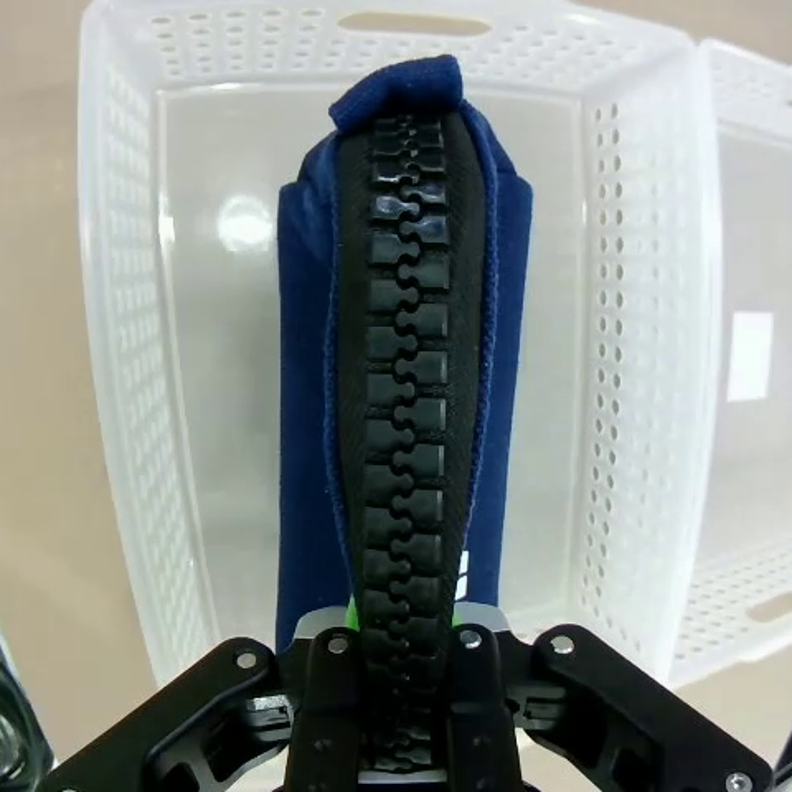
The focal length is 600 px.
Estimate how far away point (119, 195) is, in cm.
16.9
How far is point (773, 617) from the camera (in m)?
0.278
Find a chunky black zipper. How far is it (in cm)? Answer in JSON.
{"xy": [411, 177], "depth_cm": 8.7}
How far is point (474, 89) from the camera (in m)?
0.235
